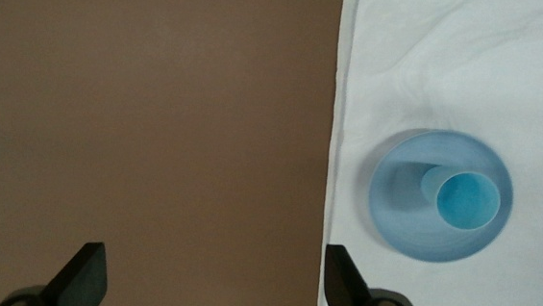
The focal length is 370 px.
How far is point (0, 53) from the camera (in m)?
0.607
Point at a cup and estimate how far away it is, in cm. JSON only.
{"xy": [464, 197], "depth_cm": 50.2}
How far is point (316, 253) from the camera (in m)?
0.574
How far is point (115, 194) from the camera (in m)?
0.605
